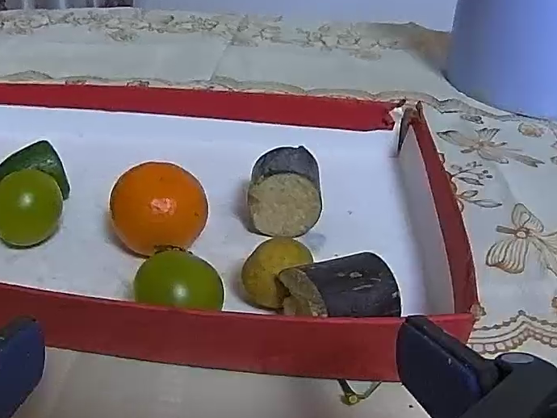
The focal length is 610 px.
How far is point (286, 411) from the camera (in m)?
0.198
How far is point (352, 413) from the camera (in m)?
0.196
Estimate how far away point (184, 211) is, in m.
0.263
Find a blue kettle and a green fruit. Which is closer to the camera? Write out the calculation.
Blue kettle: pixel (538, 40), depth ≈ 42.7 cm
Green fruit: pixel (170, 277), depth ≈ 21.4 cm
Compare the depths: 21.4 < 42.7
Closer to the camera: green fruit
